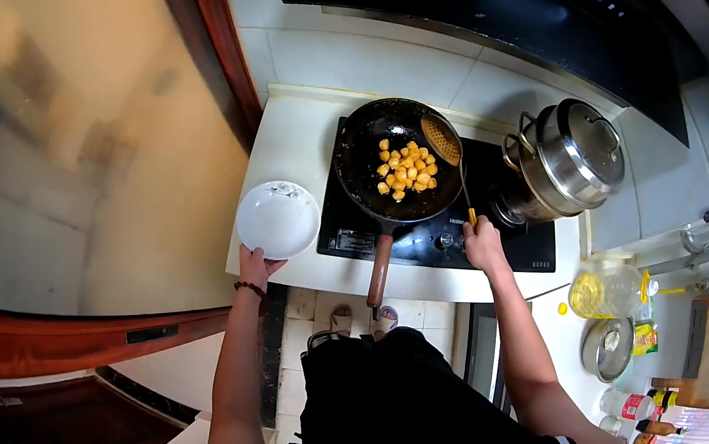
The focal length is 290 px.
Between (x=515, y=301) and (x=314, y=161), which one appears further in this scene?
(x=314, y=161)

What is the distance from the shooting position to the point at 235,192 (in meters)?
0.804

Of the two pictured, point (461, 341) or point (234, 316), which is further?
point (461, 341)

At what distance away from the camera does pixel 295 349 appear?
1443mm

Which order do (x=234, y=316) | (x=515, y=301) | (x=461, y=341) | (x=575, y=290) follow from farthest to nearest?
1. (x=461, y=341)
2. (x=575, y=290)
3. (x=234, y=316)
4. (x=515, y=301)

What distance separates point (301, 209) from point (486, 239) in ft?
1.351

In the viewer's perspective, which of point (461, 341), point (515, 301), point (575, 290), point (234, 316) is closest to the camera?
point (515, 301)

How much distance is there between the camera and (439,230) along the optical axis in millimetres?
805

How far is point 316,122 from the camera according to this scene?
847 mm

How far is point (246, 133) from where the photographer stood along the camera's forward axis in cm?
88.5

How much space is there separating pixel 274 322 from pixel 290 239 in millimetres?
1008

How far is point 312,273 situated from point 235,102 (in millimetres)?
557

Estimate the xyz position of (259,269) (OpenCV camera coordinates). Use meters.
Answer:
(-0.192, 0.098, 0.554)

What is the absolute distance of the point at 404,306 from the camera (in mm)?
1562

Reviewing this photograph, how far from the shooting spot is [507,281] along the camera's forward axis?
42.7 centimetres

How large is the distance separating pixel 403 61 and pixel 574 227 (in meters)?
0.855

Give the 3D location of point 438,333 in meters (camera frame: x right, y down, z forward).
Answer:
(0.461, 0.640, 1.499)

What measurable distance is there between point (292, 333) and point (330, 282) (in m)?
0.865

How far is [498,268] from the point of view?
43.9cm

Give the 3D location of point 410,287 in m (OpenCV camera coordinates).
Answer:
(0.148, 0.176, 0.751)

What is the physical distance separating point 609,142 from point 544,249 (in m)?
0.807

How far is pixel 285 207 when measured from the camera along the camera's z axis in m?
0.651
